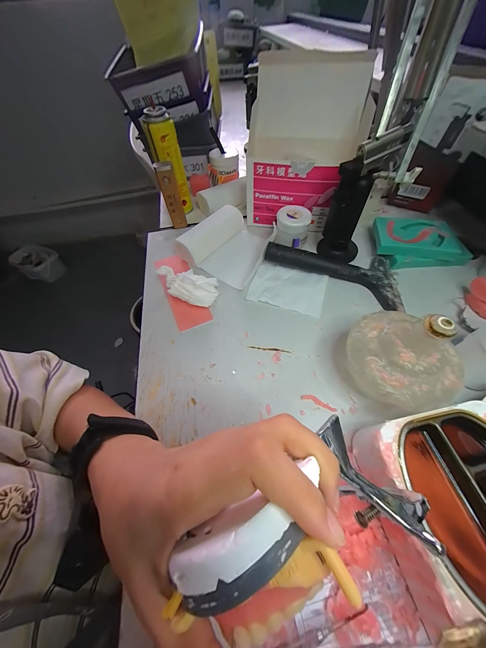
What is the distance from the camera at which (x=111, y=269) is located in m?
1.550

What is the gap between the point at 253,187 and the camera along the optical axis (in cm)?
33.3

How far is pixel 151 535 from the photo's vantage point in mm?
94

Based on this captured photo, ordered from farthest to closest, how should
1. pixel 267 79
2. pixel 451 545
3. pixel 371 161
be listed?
1. pixel 267 79
2. pixel 371 161
3. pixel 451 545

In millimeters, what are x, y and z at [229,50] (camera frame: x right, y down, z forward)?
(-40, -851, 684)

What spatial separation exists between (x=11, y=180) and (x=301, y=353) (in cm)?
144.2

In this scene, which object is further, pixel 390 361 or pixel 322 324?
pixel 322 324

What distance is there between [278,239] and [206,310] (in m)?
0.160

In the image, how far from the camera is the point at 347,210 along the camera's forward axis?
10.95 inches

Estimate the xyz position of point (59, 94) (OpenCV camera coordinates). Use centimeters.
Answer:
(-48.2, -60.1, 57.8)

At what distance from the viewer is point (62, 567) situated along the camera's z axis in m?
0.136

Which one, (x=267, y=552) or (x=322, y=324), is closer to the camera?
(x=267, y=552)

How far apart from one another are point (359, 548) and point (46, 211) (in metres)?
1.621

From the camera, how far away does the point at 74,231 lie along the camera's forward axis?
4.160 feet

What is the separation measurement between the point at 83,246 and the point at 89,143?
76.2cm

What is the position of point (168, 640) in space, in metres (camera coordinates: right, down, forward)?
(-0.027, 0.115, 0.080)

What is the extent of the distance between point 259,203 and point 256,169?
5.0 cm

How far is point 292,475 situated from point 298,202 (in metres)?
0.359

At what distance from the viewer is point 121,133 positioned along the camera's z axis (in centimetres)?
65.6

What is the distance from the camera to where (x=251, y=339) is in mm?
277

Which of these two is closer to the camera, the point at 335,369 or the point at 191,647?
the point at 191,647

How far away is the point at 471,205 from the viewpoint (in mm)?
368

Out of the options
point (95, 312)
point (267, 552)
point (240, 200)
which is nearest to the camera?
point (267, 552)
